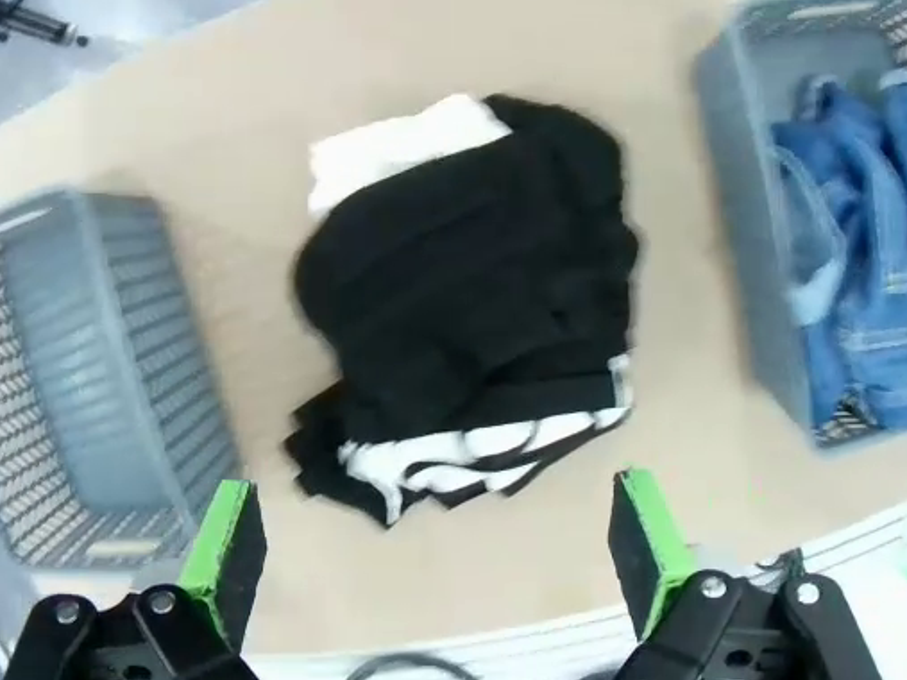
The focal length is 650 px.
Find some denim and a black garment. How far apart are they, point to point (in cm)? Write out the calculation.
Denim: pixel (877, 215), depth ≈ 33.3 cm
Black garment: pixel (464, 287), depth ≈ 40.2 cm
Difference in the image plane ≈ 26.3 cm
Depth difference = 40.2 − 33.3 = 6.9 cm
Total distance = √(difference in the image plane² + depth difference²) = √(26.3² + 6.9²) = 27.2 cm
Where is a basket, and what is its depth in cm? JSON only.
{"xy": [83, 391], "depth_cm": 55.7}
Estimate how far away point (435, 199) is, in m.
0.395
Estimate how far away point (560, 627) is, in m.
0.697
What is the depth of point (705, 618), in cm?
8.7
